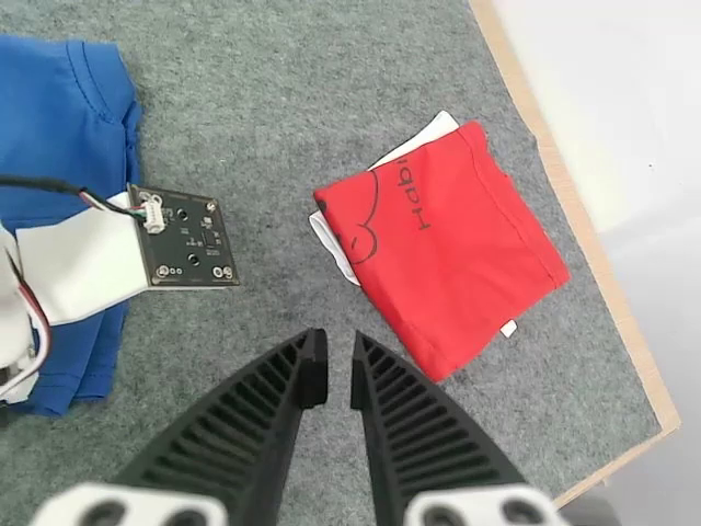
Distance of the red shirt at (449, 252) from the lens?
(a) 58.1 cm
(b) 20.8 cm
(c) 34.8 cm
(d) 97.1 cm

c

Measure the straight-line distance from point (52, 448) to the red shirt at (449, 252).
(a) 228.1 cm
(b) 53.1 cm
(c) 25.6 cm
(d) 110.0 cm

c

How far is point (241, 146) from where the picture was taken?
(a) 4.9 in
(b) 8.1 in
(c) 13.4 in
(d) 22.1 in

c

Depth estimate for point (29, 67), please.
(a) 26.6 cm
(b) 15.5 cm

a

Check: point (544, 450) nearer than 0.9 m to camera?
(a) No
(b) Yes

b

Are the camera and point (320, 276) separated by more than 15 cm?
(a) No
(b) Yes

b

